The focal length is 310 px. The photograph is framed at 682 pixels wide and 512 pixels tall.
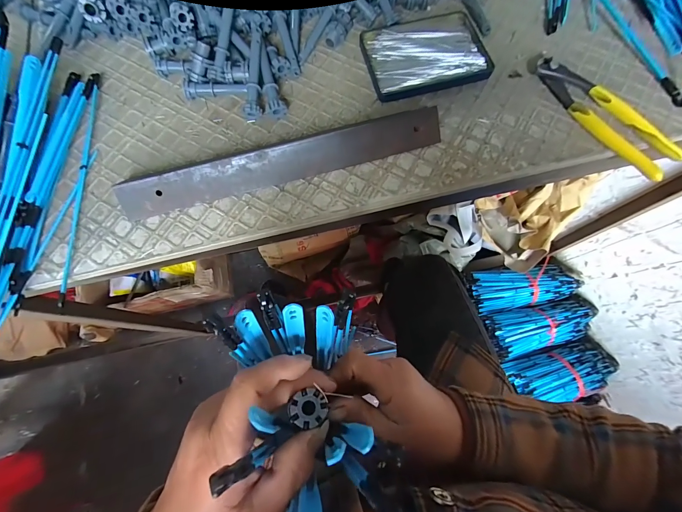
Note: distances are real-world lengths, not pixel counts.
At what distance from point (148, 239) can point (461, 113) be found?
1.130ft

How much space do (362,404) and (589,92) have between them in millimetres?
385

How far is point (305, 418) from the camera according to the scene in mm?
186

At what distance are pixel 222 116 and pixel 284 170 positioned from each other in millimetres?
107

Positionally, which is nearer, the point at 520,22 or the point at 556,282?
the point at 520,22

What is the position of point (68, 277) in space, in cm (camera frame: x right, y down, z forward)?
(-25.0, 2.0, 28.3)

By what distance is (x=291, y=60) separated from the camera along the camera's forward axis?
1.120ft

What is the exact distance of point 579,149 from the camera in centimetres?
31.6

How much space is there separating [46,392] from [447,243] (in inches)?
50.39

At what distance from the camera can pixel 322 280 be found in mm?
1042

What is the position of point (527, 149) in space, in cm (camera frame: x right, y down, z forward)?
(19.0, -10.9, 31.7)

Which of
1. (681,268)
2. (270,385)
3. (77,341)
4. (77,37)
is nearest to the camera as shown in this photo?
(270,385)

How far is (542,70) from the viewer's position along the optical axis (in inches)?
13.10

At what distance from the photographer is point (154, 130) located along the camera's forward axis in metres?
0.33

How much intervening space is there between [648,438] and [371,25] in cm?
46.9

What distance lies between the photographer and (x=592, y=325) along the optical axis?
2.872 ft

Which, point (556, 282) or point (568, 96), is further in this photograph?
point (556, 282)

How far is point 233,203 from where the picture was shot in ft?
1.00

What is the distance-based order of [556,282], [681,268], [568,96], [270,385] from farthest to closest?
[556,282] → [681,268] → [568,96] → [270,385]

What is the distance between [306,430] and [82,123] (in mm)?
384

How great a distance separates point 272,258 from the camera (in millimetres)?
1017

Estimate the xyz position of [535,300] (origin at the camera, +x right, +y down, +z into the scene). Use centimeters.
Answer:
(53.1, 12.2, 85.1)

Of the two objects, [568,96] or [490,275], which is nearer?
[568,96]
